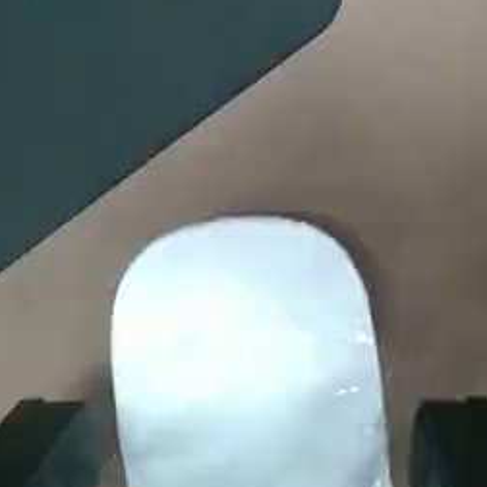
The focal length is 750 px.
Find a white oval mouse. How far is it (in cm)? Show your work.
Pixel: (248, 387)
Opposite edges: (120, 445), (384, 421)
Apparent span = √((384 − 120)² + (445 − 421)²) = 265 px
Actual span ≈ 5.9 cm
Depth = focal length × actual span ÷ apparent span = 750 × 5.9 ÷ 265 = 16.7 cm
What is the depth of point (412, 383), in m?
0.176
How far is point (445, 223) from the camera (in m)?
0.168
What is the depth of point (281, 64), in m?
0.165
